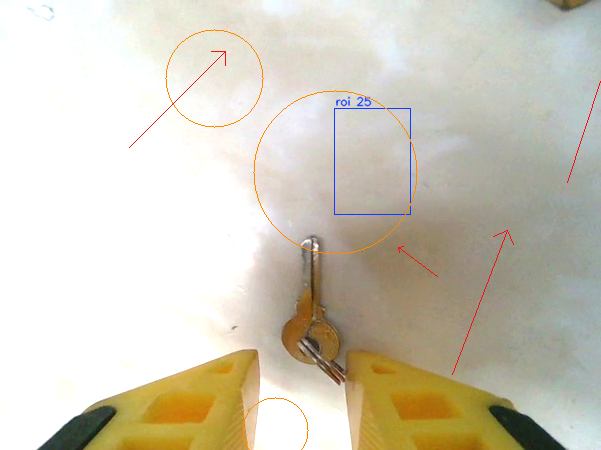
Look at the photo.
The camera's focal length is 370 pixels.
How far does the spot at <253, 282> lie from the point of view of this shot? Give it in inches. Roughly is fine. 4 in
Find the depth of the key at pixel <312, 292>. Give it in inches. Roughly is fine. 4 in
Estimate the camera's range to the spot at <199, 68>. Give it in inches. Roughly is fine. 3 in
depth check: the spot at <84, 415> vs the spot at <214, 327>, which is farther the spot at <214, 327>
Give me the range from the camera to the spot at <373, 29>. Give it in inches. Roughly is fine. 3 in
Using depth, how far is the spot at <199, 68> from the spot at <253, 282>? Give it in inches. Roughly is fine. 2 in
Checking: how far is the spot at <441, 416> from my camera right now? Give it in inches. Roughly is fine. 3 in
